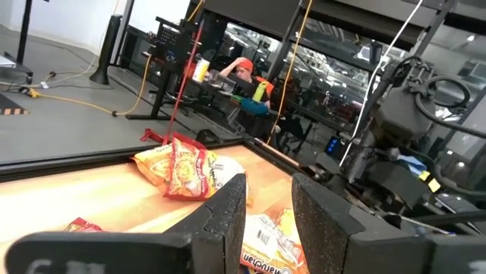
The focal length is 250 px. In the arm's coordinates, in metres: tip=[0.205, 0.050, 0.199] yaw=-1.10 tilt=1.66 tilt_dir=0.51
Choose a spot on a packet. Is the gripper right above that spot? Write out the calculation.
Packet: pixel (80, 225)
Spot straight below the gripper: below the picture
Gap right in the picture ~ -0.126 m
Gap up in the picture ~ 0.137 m
Picture right, in the arm's axes = (cos(yaw), sin(yaw)) = (cos(-1.10), sin(-1.10)) = (0.454, -0.891)
Picture up, in the arm's axes = (-sin(yaw), cos(yaw)) = (0.891, 0.454)
Move = gap right * picture right + gap up * picture up = -0.126 * (0.454, -0.891) + 0.137 * (0.891, 0.454) = (0.065, 0.174) m
Target = tip + move = (0.205, 0.050) + (0.065, 0.174) = (0.270, 0.224) m
Length of the move = sqrt(0.065**2 + 0.174**2) = 0.186 m
Lined up (within 0.02 m)? 0.186 >= 0.02, so no
